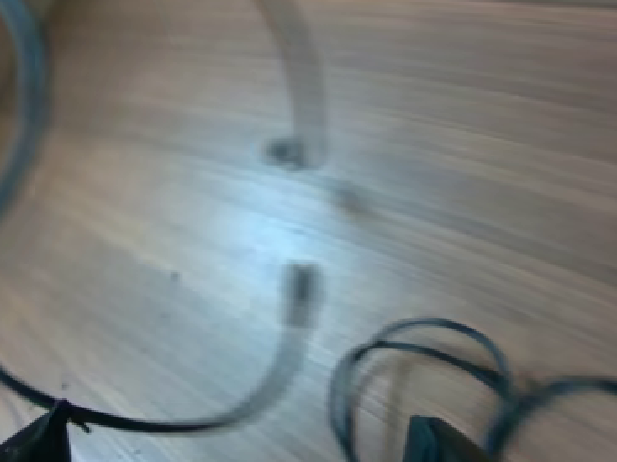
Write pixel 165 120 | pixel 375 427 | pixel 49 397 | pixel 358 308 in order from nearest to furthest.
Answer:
1. pixel 375 427
2. pixel 358 308
3. pixel 49 397
4. pixel 165 120

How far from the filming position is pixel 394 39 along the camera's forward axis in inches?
22.82

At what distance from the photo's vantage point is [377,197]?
0.52m

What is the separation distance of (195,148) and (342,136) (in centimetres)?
18.5

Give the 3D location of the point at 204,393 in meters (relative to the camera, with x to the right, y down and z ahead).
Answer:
(-0.100, 0.156, 0.511)

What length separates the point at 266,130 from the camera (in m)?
0.60

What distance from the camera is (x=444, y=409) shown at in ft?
1.40

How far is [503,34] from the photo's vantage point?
530 millimetres

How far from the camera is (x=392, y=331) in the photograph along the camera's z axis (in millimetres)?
465

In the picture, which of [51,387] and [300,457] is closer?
[300,457]

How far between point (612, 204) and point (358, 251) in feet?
0.65

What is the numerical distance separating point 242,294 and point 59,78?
1.730 ft

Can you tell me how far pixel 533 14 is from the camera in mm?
525

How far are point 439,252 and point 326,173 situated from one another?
14.1 cm

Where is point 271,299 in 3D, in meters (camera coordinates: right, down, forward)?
(-0.036, 0.066, 0.521)

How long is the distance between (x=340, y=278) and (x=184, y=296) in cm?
17.3

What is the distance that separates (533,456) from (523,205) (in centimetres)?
19.1

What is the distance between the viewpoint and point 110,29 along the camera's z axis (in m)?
0.81

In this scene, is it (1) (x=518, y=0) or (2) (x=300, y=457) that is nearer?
(2) (x=300, y=457)

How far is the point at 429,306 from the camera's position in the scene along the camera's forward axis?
462 millimetres

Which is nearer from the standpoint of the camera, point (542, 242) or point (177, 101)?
point (542, 242)

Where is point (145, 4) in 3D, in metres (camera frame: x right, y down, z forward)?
(-0.243, -0.338, 0.793)

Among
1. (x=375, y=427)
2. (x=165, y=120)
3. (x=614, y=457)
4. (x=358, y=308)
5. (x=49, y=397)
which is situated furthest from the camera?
(x=165, y=120)
